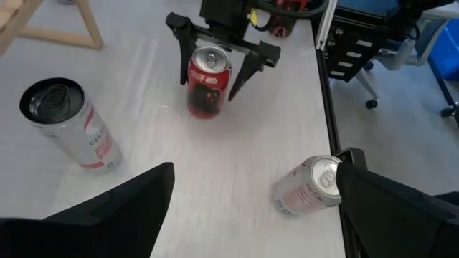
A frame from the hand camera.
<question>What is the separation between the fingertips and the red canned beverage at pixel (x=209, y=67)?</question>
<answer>About 242mm</answer>
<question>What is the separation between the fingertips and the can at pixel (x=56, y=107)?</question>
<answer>About 216mm</answer>
